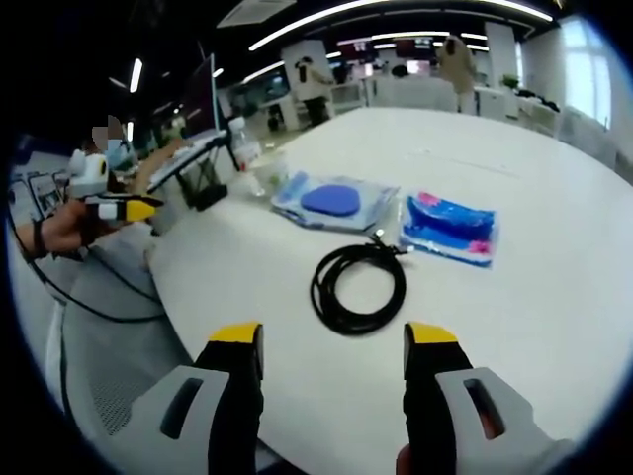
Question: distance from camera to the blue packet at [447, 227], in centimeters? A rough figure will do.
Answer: 24

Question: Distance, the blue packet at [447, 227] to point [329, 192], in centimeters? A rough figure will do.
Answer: 20

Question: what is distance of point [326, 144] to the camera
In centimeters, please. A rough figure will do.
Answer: 60

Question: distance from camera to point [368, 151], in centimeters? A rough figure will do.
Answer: 50

